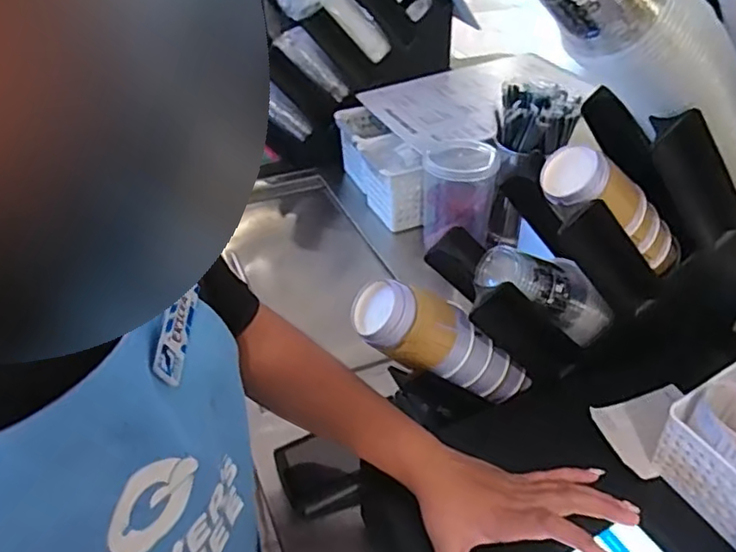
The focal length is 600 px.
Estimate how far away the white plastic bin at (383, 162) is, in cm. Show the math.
Endpoints: (339, 110), (421, 225)
True span ≈ 25.5 cm
Span in the image = √((421 - 339)² + (225 - 110)²) = 141 px
Distance = focal length · true span / span in the image = 600 · 25.5 / 141 = 108.5 cm
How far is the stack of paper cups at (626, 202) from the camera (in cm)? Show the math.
Endpoints: (542, 165), (679, 255)
True span ≈ 16.6 cm
Span in the image = √((679 - 542)² + (255 - 165)²) = 164 px
Distance = focal length · true span / span in the image = 600 · 16.6 / 164 = 60.7 cm
